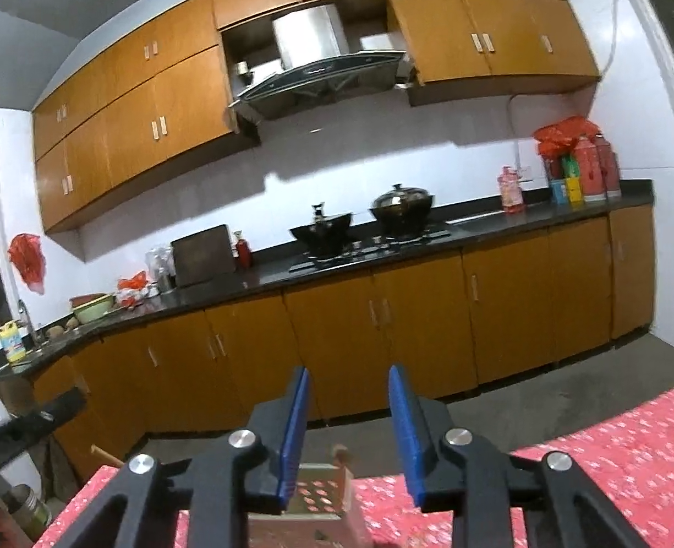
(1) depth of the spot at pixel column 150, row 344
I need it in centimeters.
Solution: ~152.0 centimeters
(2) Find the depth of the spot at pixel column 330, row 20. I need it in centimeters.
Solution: ~139.1 centimeters
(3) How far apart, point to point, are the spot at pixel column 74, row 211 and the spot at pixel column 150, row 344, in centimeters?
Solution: ~105.7 centimeters
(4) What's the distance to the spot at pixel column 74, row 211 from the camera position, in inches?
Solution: ~64.9 inches
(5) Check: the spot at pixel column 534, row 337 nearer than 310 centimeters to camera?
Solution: yes
